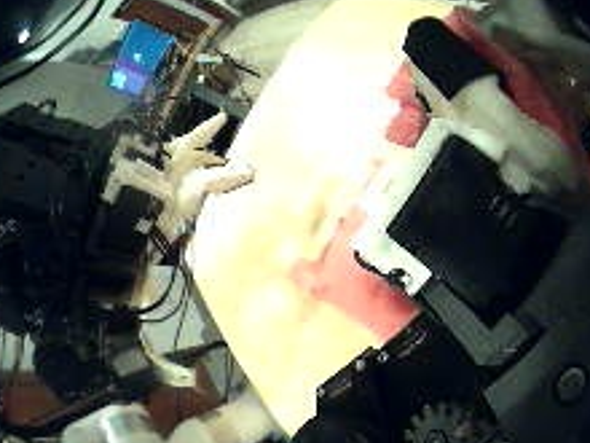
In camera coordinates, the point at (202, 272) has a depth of 0.438 m.
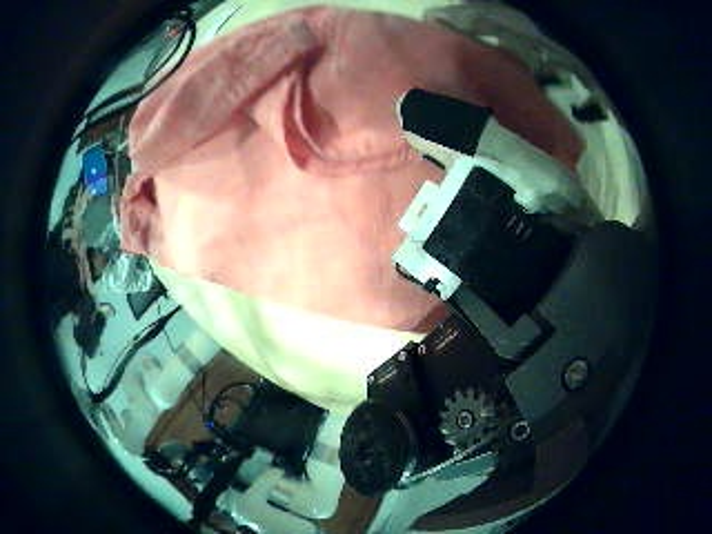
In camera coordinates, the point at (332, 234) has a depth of 0.091 m.
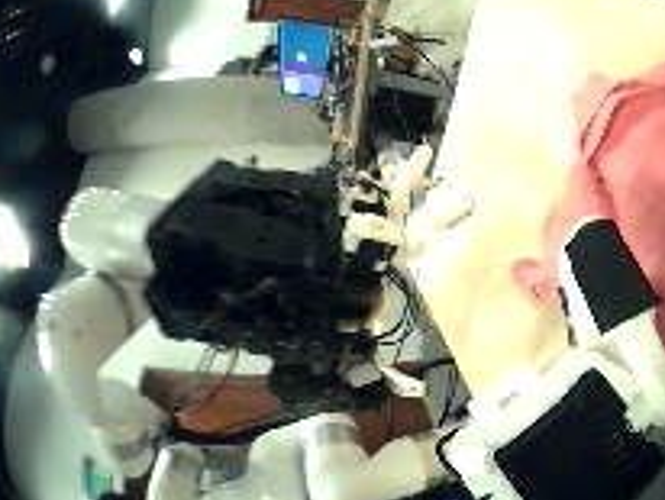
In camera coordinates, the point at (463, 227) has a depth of 0.367 m.
